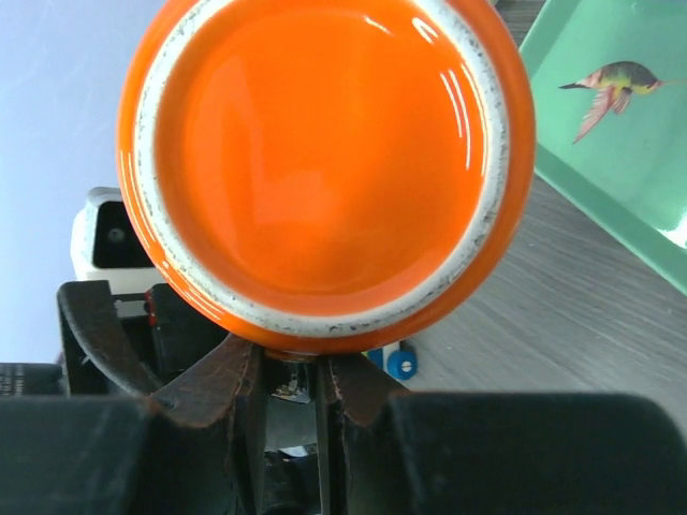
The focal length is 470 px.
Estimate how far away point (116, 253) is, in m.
0.254
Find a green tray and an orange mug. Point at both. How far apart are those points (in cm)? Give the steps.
Green tray: at (659, 172), depth ≈ 25.3 cm
Orange mug: at (327, 117), depth ≈ 9.6 cm
Offset in the image plane ≈ 19.3 cm
Depth offset = 25.3 − 9.6 = 15.7 cm
Total distance = √(offset in the image plane² + depth offset²) = √(19.3² + 15.7²) = 24.9 cm
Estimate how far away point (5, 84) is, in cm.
48.8
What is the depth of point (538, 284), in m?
0.324
